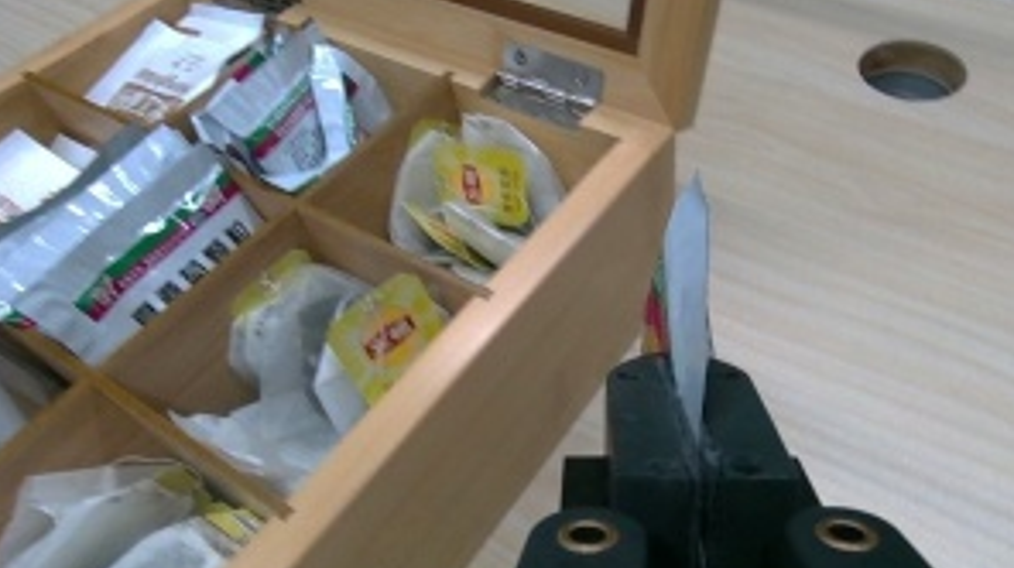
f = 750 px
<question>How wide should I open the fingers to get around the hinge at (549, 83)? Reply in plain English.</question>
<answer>About 1.9 cm.</answer>
